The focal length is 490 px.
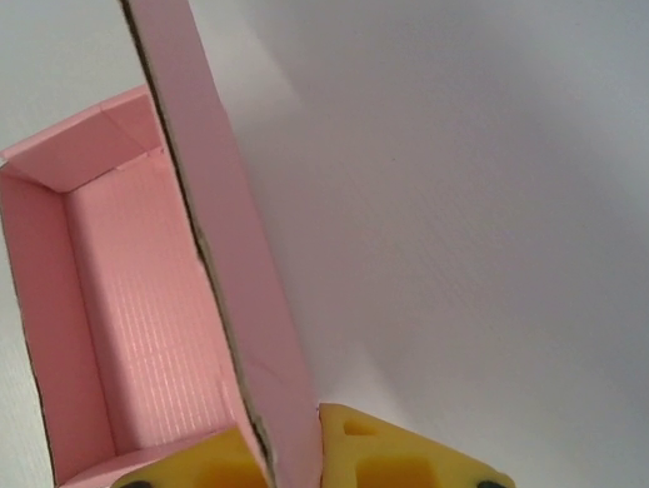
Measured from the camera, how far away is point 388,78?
265 millimetres

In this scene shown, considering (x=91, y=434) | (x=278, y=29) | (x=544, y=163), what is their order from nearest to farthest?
1. (x=91, y=434)
2. (x=544, y=163)
3. (x=278, y=29)

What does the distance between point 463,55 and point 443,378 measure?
0.553ft

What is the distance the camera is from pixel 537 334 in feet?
0.714

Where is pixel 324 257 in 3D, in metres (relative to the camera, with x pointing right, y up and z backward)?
(0.000, -0.006, -0.239)

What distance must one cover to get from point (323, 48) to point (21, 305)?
20.2 cm

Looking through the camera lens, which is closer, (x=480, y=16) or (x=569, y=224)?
(x=569, y=224)

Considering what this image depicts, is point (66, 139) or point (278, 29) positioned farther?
point (278, 29)

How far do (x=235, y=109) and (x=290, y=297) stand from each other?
112mm

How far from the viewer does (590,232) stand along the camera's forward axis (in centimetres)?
22.8

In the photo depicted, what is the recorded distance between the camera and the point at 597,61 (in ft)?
0.829

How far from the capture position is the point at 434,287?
22.9cm

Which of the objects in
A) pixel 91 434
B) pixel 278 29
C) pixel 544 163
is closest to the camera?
pixel 91 434

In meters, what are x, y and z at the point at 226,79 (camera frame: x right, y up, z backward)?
(-0.056, 0.094, -0.277)

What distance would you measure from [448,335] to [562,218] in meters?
0.078

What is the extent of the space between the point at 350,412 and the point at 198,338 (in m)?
0.151

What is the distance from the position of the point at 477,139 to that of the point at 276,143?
0.103m

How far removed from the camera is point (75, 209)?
248 mm

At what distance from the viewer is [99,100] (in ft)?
0.924

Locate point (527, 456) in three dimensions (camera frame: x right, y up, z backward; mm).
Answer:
(84, -88, -204)

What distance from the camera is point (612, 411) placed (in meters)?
0.205

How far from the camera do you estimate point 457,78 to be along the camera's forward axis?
26.0cm

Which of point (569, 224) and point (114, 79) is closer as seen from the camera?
point (569, 224)
